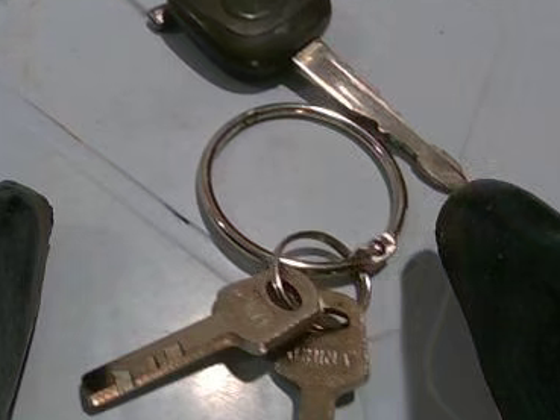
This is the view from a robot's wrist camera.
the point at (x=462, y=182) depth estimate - 12 cm
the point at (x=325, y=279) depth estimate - 11 cm
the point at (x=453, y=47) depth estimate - 15 cm
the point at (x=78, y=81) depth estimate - 12 cm
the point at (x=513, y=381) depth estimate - 9 cm
